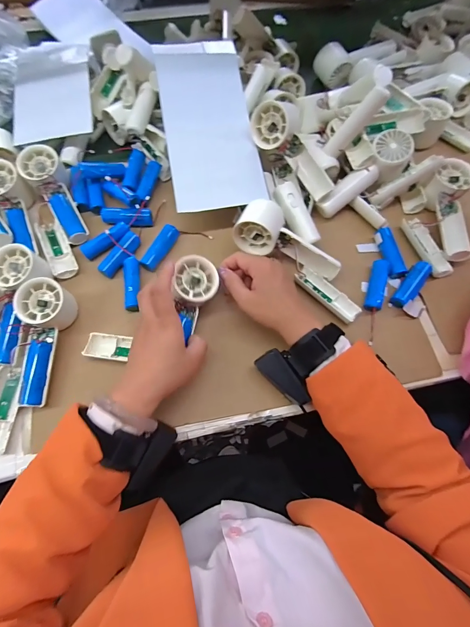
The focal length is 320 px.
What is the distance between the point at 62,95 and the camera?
1.717ft

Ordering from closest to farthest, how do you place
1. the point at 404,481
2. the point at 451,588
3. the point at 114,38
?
the point at 451,588, the point at 404,481, the point at 114,38

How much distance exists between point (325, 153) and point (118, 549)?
543 mm

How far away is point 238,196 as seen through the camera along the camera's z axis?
440 mm

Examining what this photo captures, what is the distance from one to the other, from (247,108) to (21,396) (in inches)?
19.86

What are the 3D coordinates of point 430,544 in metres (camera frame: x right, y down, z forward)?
(0.167, 0.198, 0.288)

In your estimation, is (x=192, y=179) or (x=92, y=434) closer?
(x=92, y=434)

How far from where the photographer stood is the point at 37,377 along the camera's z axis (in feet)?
1.171

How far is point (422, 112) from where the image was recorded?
480 millimetres

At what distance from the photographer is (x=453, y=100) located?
1.874ft

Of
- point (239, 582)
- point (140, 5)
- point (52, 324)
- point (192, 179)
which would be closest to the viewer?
point (239, 582)

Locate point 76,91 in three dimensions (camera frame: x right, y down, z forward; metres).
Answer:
(-0.274, -0.383, 0.530)

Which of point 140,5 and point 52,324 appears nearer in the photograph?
point 52,324

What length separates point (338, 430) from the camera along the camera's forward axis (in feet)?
1.171

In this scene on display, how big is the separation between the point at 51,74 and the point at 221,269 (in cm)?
49.0

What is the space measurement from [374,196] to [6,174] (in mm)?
545

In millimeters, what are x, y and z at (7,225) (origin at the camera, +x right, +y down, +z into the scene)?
(-318, -124, 423)

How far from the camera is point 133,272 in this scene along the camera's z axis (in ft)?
1.388

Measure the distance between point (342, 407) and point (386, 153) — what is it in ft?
1.166

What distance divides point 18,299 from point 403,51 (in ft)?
2.552

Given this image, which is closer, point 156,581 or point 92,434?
point 156,581

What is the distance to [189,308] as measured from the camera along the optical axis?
0.401 meters

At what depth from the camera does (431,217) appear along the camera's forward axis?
0.493 metres
